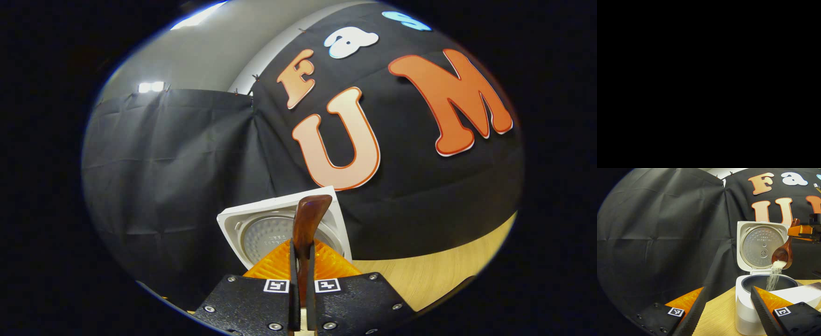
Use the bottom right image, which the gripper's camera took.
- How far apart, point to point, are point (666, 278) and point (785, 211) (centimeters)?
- 97.1cm.
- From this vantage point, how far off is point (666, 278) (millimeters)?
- 564mm.
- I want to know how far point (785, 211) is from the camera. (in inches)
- 16.1in.
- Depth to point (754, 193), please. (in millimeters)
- 591mm.
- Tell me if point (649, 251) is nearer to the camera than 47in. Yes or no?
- Yes.
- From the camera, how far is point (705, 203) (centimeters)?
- 73.4cm.
